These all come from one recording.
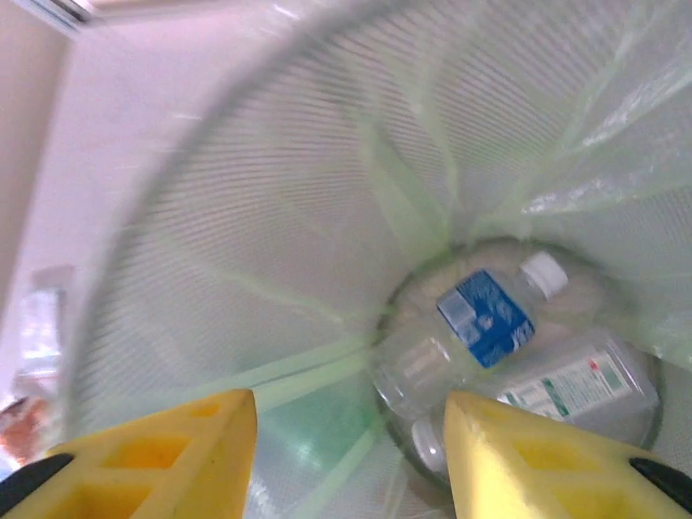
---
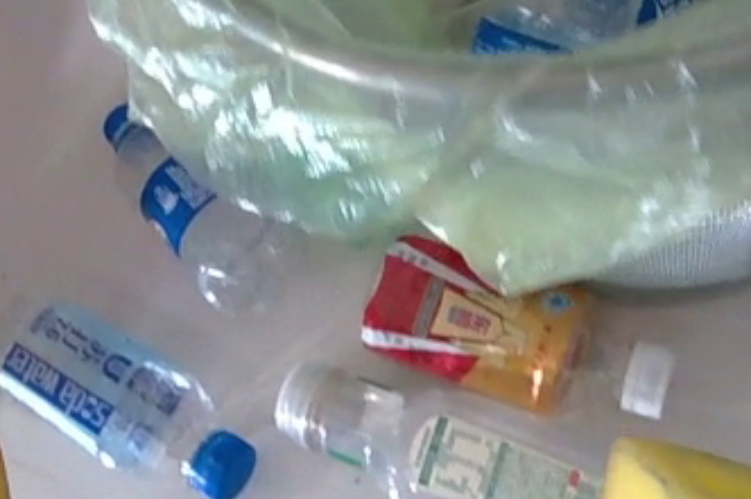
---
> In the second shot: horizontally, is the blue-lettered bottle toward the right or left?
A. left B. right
A
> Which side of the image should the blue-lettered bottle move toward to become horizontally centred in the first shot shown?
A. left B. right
A
